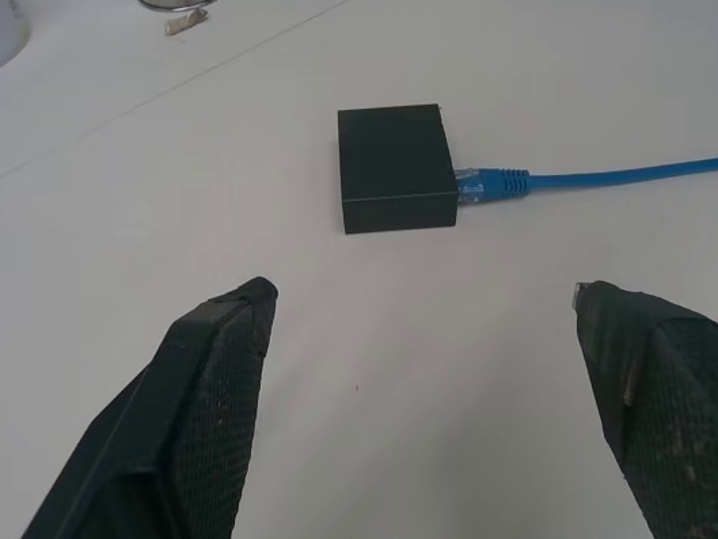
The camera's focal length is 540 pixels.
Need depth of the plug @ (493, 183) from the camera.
0.218 meters.
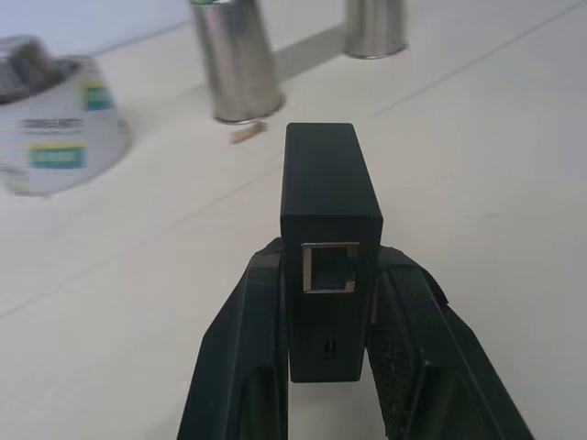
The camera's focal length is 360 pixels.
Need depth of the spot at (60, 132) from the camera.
0.247 meters.
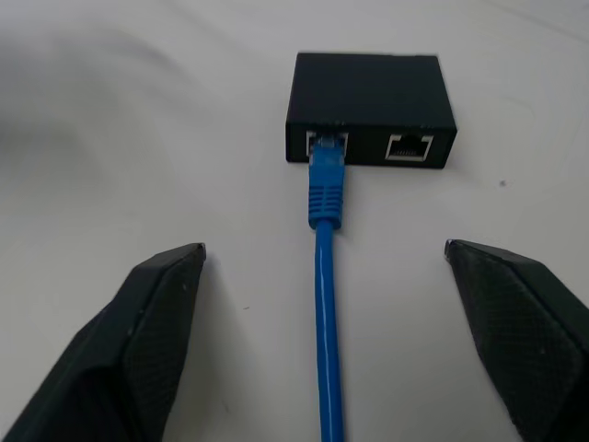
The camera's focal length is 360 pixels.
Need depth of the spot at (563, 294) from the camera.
0.065 meters.
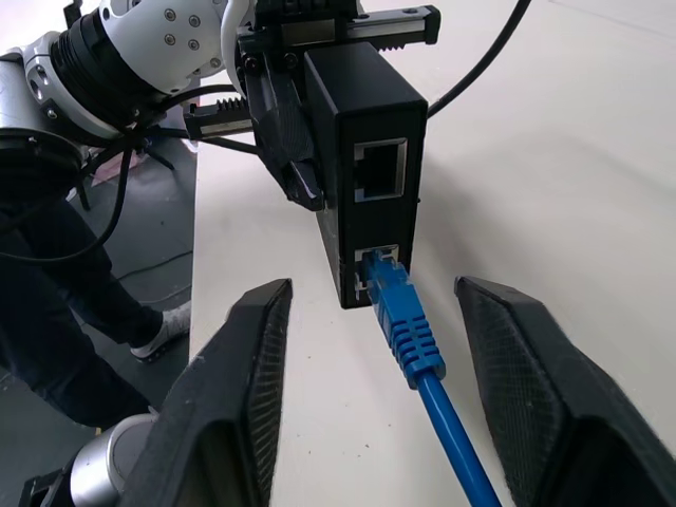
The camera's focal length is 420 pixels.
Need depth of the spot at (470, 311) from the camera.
0.101 meters.
